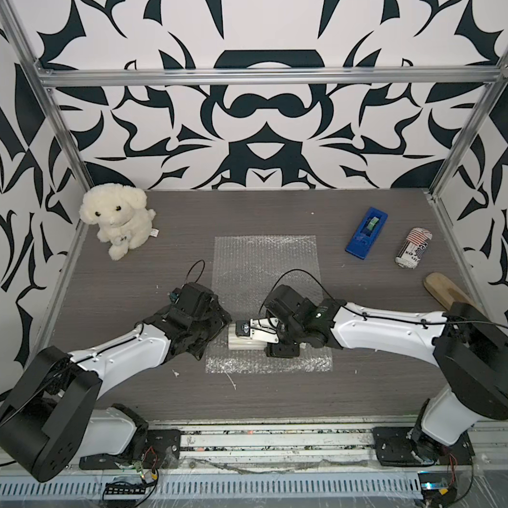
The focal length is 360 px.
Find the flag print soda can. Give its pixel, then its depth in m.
(410, 253), 1.029 m
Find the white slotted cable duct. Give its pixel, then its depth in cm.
(23, 487), 71.7 cm
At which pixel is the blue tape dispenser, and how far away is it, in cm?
(367, 233), 105.5 cm
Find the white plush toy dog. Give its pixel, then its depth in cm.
(121, 213), 94.5 cm
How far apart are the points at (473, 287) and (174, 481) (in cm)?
92.8
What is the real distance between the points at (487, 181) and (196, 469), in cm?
103.3
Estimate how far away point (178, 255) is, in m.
1.066
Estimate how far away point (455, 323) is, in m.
0.501
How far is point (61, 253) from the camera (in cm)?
109.4
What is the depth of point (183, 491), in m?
0.712
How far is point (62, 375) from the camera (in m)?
0.476
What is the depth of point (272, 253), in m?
1.063
